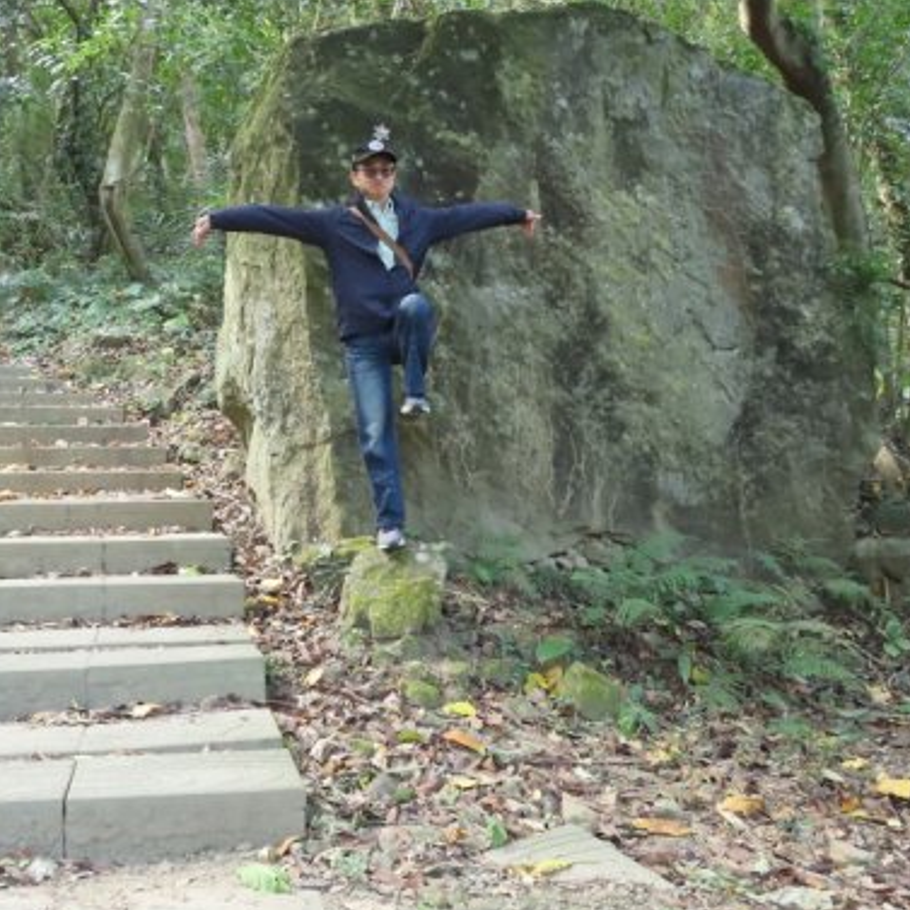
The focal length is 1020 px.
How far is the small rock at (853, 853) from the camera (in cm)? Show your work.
Edges: (828, 851), (873, 857)
Physical span ≈ 17.3 cm
Span in pixels = √((873 − 828)² + (857 − 851)²) = 45 px
Depth = focal length × physical span / span in pixels = 1020 × 17.3 / 45 = 392.1 cm
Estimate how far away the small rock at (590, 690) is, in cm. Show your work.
Edges: (557, 678), (619, 713)
Physical span ≈ 34.5 cm
Span in pixels = √((619 − 557)² + (713 − 678)²) = 71 px
Depth = focal length × physical span / span in pixels = 1020 × 34.5 / 71 = 495.6 cm
